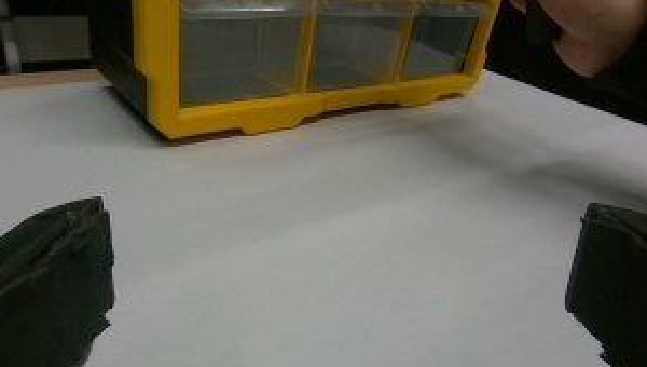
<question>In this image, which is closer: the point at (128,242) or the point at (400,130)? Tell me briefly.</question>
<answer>Looks like the point at (128,242).</answer>
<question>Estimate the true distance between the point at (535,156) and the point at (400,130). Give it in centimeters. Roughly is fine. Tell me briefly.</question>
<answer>Just about 13 cm.</answer>
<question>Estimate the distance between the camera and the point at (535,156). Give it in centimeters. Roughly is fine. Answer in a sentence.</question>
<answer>The depth is 44 cm.</answer>
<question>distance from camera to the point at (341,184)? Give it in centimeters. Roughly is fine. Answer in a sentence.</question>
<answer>It's roughly 34 cm from the lens.</answer>
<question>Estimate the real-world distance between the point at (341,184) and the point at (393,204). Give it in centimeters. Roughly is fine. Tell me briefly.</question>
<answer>Best guess: 4 cm.</answer>
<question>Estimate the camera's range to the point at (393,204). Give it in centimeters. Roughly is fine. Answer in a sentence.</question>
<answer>I'd say 33 cm.</answer>
